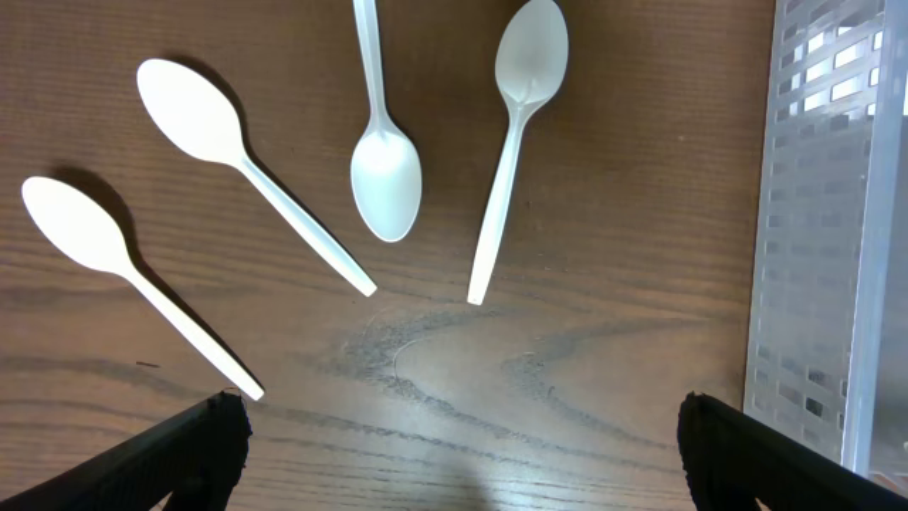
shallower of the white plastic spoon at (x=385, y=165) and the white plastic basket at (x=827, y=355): the white plastic basket
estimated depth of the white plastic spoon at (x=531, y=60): 24.2 cm
